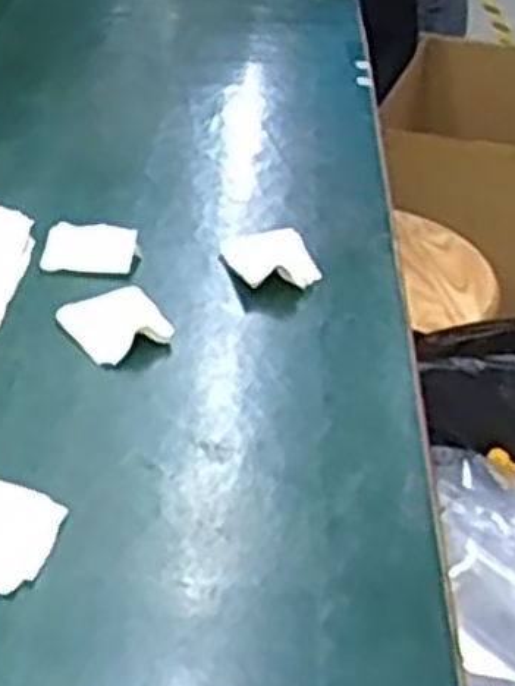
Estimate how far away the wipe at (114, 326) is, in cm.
60.0
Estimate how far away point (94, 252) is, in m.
0.67
